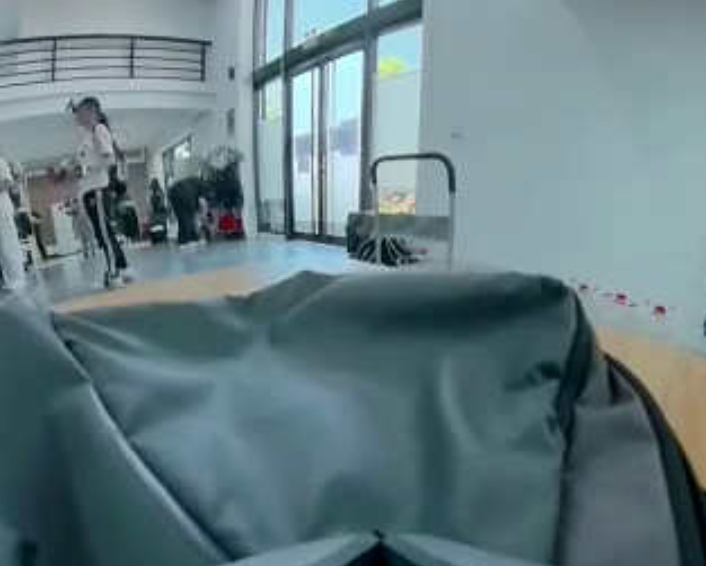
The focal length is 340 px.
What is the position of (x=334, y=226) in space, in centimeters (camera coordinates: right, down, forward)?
(-23.6, -73.8, 450.3)

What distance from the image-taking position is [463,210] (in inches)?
112.89

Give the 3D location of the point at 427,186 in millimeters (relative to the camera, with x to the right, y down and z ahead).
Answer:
(666, -902, 3104)

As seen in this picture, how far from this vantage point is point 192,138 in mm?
6229

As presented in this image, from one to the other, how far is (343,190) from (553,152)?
8.361ft

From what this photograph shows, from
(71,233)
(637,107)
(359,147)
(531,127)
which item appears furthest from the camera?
(71,233)

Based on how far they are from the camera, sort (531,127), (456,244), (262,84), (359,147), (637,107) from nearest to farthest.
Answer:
(637,107) < (531,127) < (456,244) < (359,147) < (262,84)

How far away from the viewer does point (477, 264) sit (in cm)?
279.7

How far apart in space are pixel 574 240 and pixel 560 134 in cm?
77.6

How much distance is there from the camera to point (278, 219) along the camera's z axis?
17.373 ft

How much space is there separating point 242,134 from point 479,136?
3885mm

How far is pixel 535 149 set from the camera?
2349 millimetres

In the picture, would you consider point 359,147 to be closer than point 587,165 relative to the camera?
No

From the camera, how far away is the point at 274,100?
194.57 inches

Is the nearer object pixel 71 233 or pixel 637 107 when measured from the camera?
pixel 637 107

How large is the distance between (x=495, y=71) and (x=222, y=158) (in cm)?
410.9

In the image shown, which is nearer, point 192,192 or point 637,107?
point 637,107

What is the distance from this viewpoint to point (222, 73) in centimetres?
524.8

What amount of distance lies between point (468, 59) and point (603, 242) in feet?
6.01

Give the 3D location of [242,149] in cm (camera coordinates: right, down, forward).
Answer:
(-171.6, -212.2, 527.8)

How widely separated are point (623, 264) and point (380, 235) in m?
1.69

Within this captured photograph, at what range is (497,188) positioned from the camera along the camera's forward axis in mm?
2620

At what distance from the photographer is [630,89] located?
1788 mm
